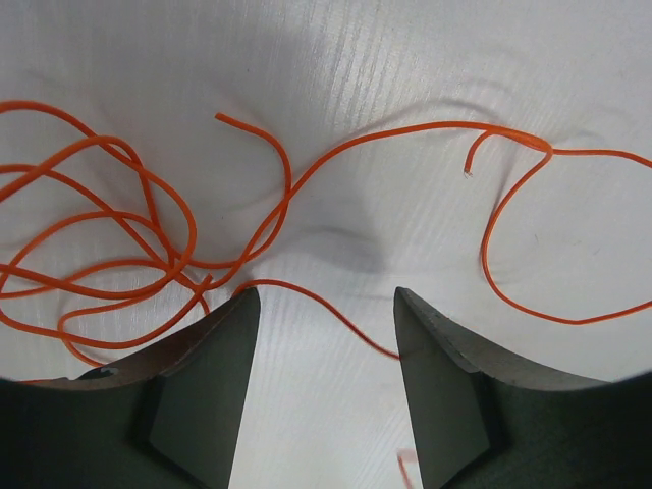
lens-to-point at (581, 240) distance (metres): 0.175
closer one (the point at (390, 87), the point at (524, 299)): point at (390, 87)
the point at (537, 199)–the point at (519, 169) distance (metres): 0.018
